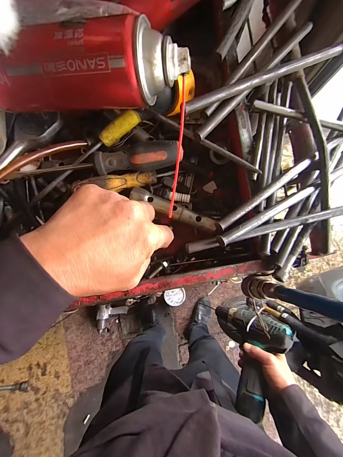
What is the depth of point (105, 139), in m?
0.219
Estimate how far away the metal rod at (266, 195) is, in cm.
19.5
